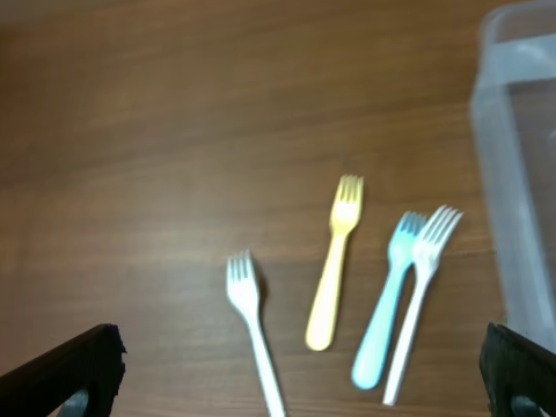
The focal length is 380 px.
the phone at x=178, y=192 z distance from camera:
Phone not visible.
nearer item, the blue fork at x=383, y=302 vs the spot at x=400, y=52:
The blue fork at x=383, y=302.
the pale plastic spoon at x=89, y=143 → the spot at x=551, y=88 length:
Not in the image.
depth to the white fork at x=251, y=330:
342 mm.
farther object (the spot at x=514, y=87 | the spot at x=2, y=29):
The spot at x=2, y=29.
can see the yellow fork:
True.
